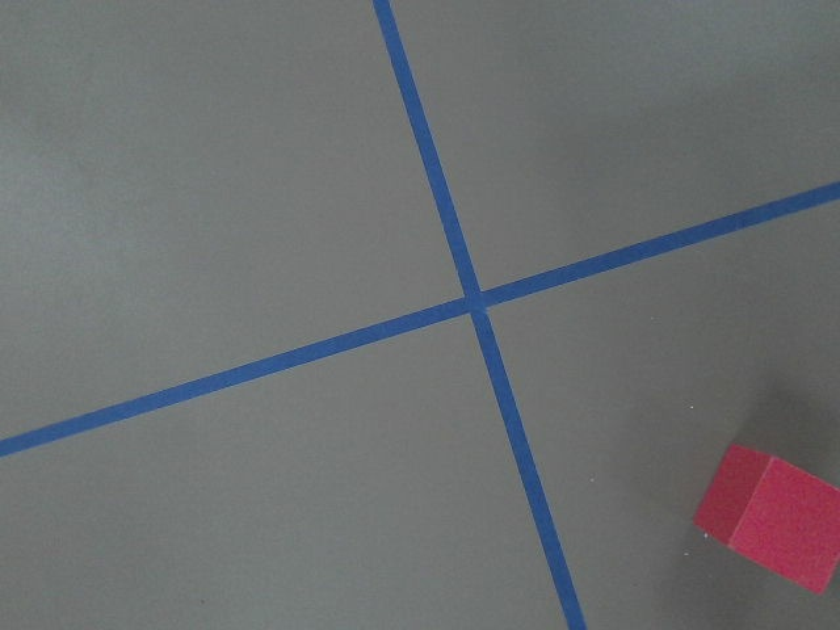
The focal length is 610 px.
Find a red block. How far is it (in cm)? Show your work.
Pixel: (765, 508)
Edge pixels: (755, 561), (801, 470)
Apparent size = sqrt((801 - 755)^2 + (561 - 470)^2) = 102 px
True size ≈ 5.0 cm
Depth = focal length * true size / apparent size = 610 * 5.0 / 102 = 29.9 cm
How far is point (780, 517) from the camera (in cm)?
29.8
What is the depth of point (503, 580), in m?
0.35
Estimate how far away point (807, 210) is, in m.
0.36
